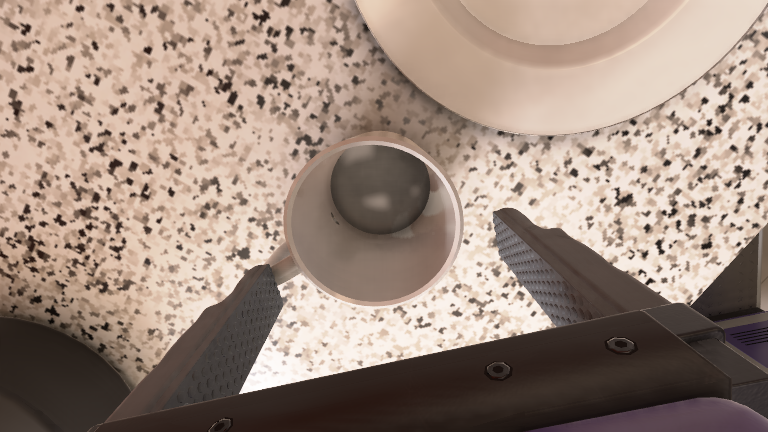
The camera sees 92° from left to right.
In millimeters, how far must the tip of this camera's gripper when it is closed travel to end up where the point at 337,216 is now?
75

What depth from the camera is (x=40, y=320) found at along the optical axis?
28.5 centimetres

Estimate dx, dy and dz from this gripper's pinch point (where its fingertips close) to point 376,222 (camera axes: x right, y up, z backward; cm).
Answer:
(-0.5, 1.7, -7.3)

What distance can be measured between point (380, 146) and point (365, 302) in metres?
0.110

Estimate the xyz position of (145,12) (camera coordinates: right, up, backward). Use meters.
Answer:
(-0.146, 0.125, -0.229)

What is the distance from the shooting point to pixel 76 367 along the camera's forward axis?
0.270 m

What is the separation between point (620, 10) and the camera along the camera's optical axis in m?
0.224

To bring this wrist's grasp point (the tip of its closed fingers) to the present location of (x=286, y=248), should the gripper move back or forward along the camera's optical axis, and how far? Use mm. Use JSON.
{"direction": "forward", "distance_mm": 45}

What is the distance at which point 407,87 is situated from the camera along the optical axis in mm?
241

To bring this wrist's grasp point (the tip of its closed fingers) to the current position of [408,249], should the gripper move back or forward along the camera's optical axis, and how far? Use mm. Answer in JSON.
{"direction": "forward", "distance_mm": 38}

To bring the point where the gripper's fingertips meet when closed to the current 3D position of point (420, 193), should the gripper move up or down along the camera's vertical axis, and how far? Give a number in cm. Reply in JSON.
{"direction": "up", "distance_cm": 3.7}

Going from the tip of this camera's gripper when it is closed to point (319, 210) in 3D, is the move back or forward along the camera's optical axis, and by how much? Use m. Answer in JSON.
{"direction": "forward", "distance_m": 0.033}

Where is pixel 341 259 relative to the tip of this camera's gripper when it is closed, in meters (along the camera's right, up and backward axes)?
(-0.024, -0.003, -0.022)

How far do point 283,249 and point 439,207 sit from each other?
0.097m

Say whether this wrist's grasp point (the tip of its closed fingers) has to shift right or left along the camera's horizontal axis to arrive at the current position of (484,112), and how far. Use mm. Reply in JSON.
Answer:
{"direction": "right", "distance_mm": 61}

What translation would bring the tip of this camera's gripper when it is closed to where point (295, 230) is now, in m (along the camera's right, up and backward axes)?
(-0.041, 0.015, 0.012)

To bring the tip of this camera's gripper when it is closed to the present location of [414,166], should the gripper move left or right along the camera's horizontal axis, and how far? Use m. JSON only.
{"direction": "right", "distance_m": 0.020}

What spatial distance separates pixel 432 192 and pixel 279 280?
10.9cm

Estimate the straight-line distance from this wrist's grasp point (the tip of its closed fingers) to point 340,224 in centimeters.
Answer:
6.9

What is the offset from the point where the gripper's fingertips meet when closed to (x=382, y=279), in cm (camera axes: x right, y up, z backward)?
(-0.1, -1.2, -1.2)
